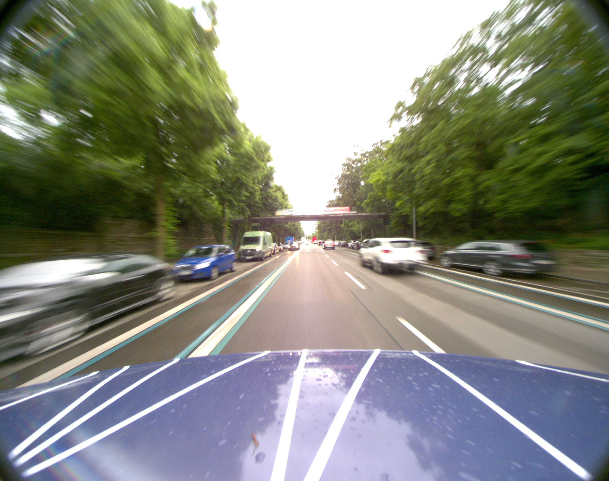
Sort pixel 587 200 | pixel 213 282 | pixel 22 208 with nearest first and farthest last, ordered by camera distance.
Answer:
pixel 213 282
pixel 22 208
pixel 587 200

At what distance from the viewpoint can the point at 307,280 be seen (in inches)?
369

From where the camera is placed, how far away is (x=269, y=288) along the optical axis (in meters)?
7.67

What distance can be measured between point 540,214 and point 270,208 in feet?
71.6

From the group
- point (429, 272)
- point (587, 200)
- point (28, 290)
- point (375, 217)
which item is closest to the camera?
point (28, 290)

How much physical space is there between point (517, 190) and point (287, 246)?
35186 mm

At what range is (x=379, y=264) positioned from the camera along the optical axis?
9144mm

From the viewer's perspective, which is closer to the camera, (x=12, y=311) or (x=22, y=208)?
(x=12, y=311)

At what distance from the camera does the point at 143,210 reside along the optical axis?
57.5 feet

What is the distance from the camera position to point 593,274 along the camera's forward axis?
29.5ft

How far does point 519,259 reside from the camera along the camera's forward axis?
7.84 m

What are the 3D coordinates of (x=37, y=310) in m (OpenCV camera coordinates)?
(-3.85, 0.97, 3.08)

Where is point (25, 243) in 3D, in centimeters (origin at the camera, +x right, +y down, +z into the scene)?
(-1251, 1, 954)

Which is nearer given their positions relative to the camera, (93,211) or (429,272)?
(429,272)

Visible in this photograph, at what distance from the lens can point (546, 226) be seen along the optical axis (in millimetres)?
14299

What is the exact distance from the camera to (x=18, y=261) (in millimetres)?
9218

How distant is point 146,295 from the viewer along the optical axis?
5.13 metres

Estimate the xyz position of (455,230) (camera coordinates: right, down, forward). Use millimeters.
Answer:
(14636, -1265, 20900)

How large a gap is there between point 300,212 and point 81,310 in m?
29.1

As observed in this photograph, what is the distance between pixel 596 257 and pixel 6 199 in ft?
92.1

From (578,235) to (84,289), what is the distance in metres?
20.5

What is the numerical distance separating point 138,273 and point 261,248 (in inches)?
478

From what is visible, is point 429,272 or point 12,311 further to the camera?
point 429,272
